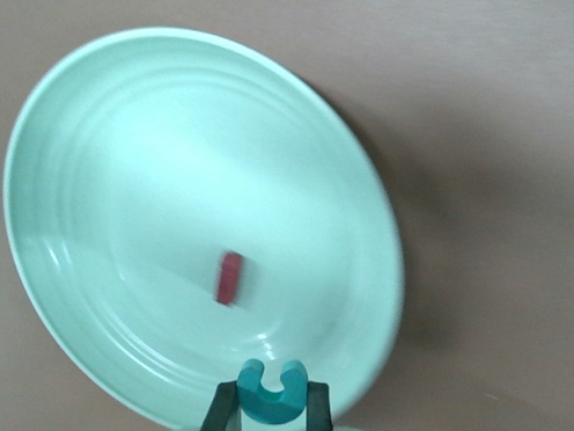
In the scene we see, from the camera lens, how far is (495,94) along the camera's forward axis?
0.545 feet

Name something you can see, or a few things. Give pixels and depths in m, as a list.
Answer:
- green plate (135,165): 0.217 m

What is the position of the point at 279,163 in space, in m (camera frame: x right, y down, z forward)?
(-0.003, -0.022, 0.194)

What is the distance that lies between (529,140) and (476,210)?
3.3 cm

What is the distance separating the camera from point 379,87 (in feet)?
0.584

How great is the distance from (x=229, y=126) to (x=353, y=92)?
54mm

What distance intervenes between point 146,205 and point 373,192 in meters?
0.115

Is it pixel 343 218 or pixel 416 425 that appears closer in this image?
pixel 343 218

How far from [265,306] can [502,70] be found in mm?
143

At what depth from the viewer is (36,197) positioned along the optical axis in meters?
0.223

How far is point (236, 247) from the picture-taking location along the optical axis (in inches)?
8.41

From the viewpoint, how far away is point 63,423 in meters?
0.304

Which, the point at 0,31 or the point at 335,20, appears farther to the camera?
the point at 0,31

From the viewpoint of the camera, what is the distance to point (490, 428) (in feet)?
0.680

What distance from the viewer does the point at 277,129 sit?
18.8cm

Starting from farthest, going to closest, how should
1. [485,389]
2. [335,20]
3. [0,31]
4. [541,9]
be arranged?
[0,31] → [485,389] → [335,20] → [541,9]

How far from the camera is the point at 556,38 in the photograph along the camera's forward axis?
15.6cm

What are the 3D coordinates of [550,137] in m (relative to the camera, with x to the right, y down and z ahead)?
(0.098, -0.029, 0.165)
